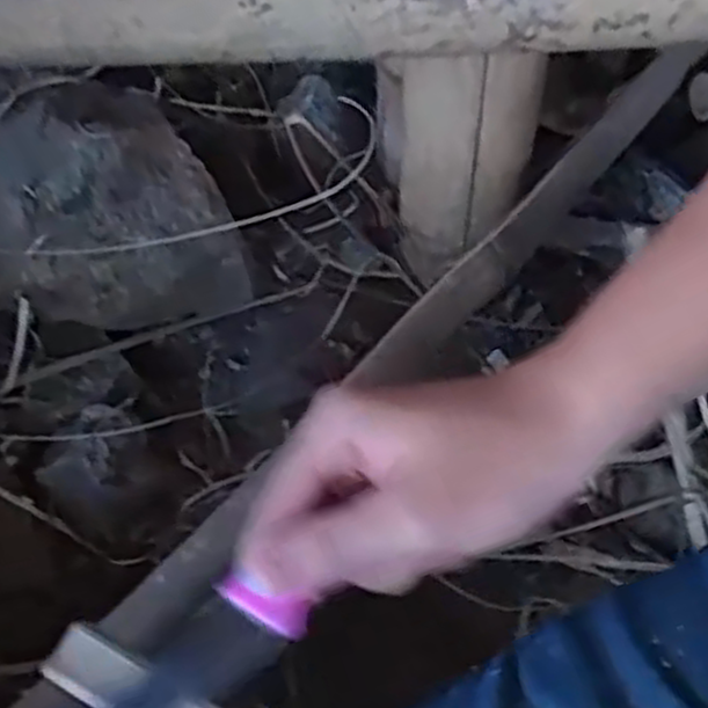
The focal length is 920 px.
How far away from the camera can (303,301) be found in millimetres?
609

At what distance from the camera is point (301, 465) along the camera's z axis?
30.1 centimetres

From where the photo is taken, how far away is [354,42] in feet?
1.384

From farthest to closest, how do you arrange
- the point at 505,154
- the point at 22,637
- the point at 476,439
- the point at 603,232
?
1. the point at 603,232
2. the point at 505,154
3. the point at 22,637
4. the point at 476,439

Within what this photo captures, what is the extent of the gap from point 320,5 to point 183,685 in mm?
289

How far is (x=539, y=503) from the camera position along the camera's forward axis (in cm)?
28.9

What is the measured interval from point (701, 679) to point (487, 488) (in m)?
0.079

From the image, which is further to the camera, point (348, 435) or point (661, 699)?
point (348, 435)

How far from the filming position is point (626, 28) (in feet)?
1.285

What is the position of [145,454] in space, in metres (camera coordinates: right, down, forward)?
(-0.116, 0.056, 0.509)

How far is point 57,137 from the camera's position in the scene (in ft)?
1.746

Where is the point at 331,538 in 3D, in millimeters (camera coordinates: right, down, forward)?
(-7, 57, 286)

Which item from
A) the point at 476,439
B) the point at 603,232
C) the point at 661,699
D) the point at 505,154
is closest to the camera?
the point at 661,699

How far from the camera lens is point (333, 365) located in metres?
0.580

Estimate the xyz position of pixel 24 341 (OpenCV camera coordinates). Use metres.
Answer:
(-0.190, -0.007, 0.528)

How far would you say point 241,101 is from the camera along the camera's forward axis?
2.164 feet

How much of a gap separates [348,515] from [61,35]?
282 millimetres

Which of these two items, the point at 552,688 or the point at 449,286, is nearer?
the point at 552,688

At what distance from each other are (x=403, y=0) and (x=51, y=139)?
0.238 meters

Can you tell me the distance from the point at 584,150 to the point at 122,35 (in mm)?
270

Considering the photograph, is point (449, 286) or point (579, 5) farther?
point (449, 286)

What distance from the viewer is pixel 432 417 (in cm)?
29.0

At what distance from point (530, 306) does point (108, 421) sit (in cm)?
27.5
